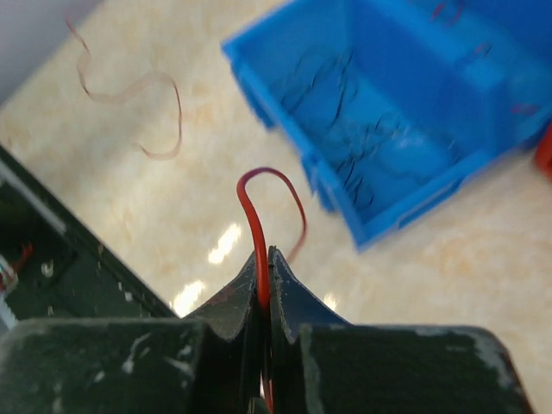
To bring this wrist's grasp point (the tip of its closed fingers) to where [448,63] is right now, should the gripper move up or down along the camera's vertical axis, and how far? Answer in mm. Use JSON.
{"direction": "up", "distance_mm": 140}

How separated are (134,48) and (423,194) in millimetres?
505

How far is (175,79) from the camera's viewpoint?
49.8 centimetres

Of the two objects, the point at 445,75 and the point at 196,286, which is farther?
the point at 196,286

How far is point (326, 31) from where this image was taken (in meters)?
0.376

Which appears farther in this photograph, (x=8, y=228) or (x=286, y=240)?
(x=8, y=228)

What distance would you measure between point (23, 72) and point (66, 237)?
0.396m

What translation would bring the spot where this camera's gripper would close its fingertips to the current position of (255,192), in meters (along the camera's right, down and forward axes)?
(-0.020, -0.040, 0.249)

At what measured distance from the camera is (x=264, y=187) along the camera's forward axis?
1.304 feet

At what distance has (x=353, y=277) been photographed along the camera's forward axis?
1.105ft

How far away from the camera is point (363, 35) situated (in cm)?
36.2

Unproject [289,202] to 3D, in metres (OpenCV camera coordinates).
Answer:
(0.015, -0.009, 0.383)

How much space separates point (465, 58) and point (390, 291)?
0.212 metres

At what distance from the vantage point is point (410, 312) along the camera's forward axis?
1.027ft

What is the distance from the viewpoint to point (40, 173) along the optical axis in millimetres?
498

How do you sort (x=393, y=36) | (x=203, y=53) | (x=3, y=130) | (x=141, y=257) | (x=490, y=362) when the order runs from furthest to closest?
(x=3, y=130) > (x=203, y=53) > (x=141, y=257) > (x=393, y=36) > (x=490, y=362)

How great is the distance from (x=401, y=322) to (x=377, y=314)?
2.2cm

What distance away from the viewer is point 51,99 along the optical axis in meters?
0.553

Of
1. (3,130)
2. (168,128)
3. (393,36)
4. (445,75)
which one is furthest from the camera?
(3,130)

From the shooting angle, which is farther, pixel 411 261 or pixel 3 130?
pixel 3 130

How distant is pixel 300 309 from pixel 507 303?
0.298 meters

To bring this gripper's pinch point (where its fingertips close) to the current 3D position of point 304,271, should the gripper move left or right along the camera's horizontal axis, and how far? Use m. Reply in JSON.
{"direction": "right", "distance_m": 0.033}

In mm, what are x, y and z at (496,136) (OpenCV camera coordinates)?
(182, -61, 277)

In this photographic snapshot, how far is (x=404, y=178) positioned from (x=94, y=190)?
399mm

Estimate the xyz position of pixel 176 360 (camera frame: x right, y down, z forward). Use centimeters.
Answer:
(-0.9, 1.4, 3.1)

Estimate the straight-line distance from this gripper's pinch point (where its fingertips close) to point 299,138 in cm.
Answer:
15.3

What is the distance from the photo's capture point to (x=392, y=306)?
1.045ft
